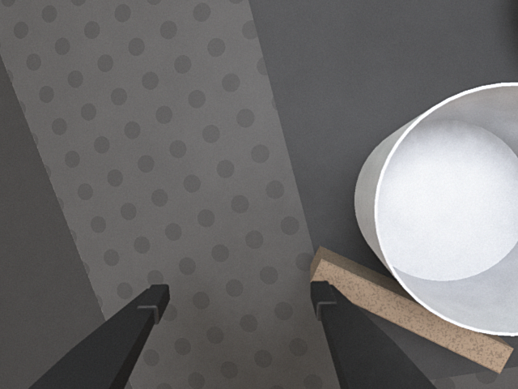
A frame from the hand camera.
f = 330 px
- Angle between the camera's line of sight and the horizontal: 81 deg
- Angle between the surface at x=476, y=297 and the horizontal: 89 deg
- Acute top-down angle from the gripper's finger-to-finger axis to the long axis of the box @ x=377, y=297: 25 deg
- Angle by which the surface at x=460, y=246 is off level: 0 deg
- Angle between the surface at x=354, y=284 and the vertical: 90 deg
